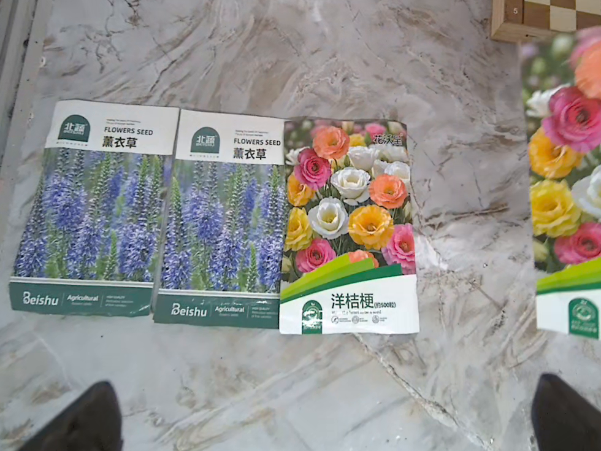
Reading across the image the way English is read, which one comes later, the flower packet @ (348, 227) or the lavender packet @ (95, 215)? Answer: The flower packet.
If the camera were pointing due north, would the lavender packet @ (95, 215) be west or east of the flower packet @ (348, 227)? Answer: West.
